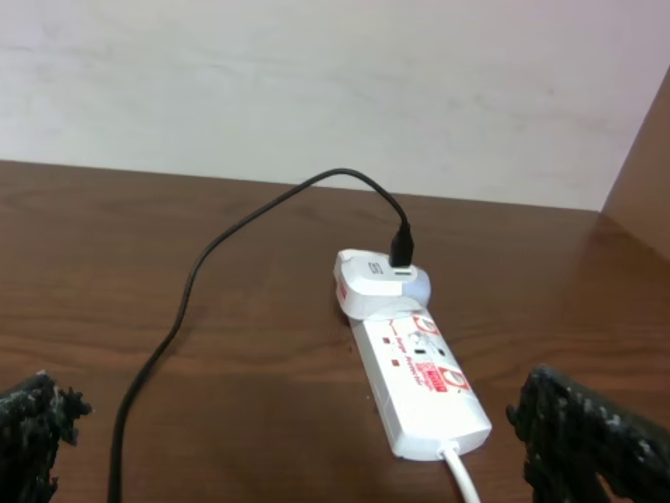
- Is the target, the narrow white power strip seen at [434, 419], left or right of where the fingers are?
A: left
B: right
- B: right
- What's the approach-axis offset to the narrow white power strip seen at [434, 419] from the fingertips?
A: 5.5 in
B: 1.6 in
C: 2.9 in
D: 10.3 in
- A: 5.5 in
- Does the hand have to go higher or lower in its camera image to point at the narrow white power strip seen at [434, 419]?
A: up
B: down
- B: down
